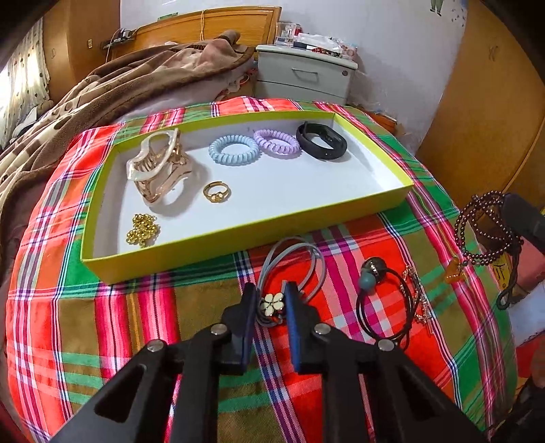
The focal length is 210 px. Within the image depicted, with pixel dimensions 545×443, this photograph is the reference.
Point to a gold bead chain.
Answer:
[143,230]

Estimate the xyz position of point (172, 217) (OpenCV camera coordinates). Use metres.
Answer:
(-0.077, -0.014, 0.153)

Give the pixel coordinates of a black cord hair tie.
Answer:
(385, 307)

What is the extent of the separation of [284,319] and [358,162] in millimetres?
201

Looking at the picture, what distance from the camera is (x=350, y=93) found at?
33.70 inches

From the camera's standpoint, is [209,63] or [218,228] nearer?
[218,228]

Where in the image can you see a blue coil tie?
(234, 149)

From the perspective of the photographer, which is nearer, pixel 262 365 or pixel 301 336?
pixel 301 336

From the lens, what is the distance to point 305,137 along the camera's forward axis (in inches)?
8.44

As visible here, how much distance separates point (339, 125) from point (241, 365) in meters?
0.279

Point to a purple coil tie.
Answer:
[277, 141]

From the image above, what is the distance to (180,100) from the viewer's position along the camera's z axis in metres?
0.433

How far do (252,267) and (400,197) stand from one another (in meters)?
0.151

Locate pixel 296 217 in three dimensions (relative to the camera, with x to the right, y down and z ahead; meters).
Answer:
(0.017, -0.010, 0.130)

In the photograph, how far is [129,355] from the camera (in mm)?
93

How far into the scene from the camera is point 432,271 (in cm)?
15.1

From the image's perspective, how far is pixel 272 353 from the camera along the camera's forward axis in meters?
0.108

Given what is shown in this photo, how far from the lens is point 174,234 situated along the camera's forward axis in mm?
144

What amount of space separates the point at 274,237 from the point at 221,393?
0.347 ft

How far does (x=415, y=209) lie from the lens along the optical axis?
19.2 centimetres

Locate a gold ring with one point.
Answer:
[216,192]

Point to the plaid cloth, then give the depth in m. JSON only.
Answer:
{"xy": [102, 307], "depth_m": 0.105}

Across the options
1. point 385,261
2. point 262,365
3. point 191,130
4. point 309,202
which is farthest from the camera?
point 191,130
